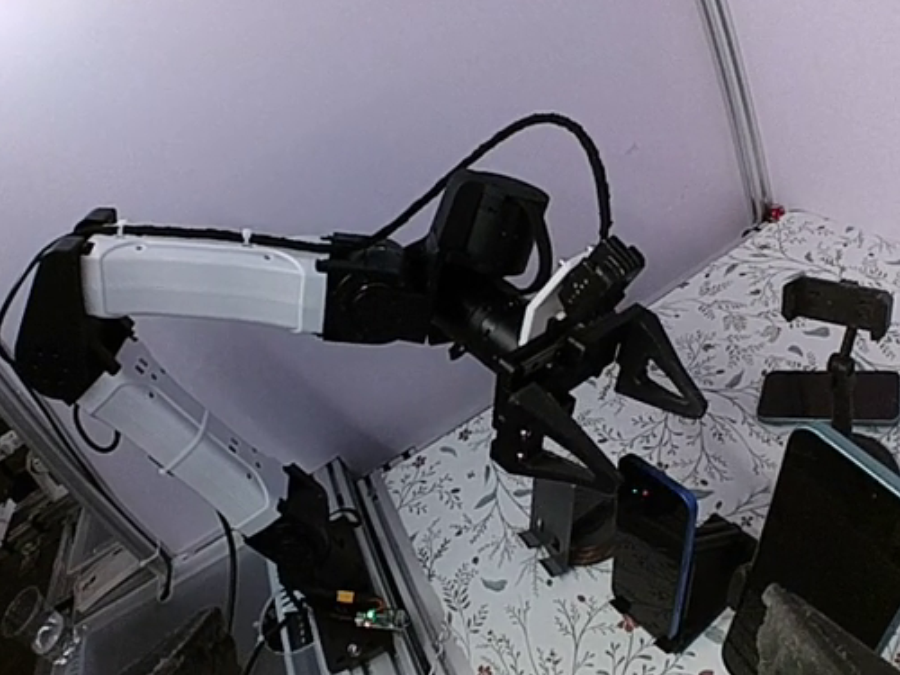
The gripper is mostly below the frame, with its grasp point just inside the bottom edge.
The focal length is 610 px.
the blue-edged phone @ (850, 540) horizontal side vs hand: Right.
approach-axis distance from fingertips to the blue-edged phone @ (850, 540): 2.6 inches.
